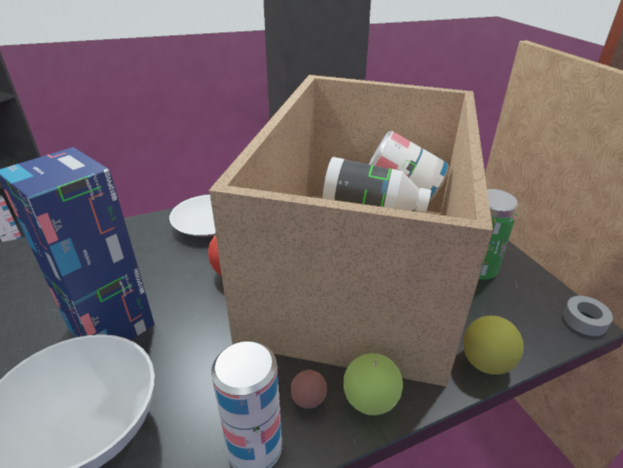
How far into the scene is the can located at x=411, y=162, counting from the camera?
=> 26.0in
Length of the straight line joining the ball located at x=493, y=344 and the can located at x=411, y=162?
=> 11.6in
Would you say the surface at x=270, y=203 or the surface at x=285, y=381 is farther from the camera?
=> the surface at x=285, y=381
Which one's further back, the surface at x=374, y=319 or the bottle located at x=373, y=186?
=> the bottle located at x=373, y=186
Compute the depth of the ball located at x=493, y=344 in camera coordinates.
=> 18.9in
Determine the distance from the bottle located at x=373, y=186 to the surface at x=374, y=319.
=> 6.5in
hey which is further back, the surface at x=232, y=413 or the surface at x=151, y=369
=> the surface at x=151, y=369
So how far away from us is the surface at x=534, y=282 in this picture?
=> 25.5in
